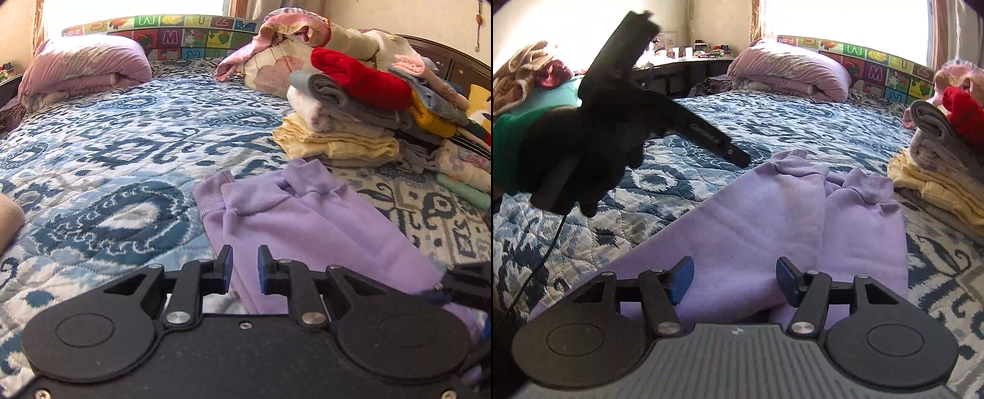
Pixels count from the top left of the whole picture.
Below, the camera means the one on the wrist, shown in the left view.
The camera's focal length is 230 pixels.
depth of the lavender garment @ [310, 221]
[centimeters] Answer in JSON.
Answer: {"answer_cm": 23.3}
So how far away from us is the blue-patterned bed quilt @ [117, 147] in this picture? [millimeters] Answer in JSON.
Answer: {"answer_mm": 391}
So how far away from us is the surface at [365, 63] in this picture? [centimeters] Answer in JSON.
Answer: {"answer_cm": 76.4}
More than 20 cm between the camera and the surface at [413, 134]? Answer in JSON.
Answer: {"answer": true}
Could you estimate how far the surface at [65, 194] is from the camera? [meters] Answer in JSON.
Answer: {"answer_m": 0.267}
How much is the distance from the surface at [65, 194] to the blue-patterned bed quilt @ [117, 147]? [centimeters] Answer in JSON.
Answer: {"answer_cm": 15.6}
